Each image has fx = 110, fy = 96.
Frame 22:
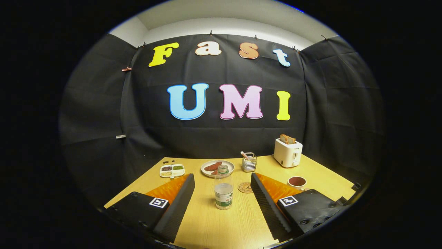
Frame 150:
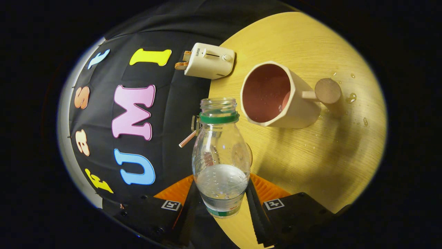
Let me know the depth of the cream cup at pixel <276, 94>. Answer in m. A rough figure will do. 0.16
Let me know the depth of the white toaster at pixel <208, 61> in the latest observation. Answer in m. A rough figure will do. 0.32
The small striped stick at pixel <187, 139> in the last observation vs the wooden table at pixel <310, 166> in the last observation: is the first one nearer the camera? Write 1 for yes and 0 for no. 0
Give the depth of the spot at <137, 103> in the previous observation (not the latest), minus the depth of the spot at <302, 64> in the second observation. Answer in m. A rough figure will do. 0.55
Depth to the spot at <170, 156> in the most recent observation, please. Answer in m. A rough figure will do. 0.63
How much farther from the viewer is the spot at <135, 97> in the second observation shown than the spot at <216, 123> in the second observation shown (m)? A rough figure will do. 0.41
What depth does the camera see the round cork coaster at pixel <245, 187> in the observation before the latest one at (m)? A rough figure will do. 0.43
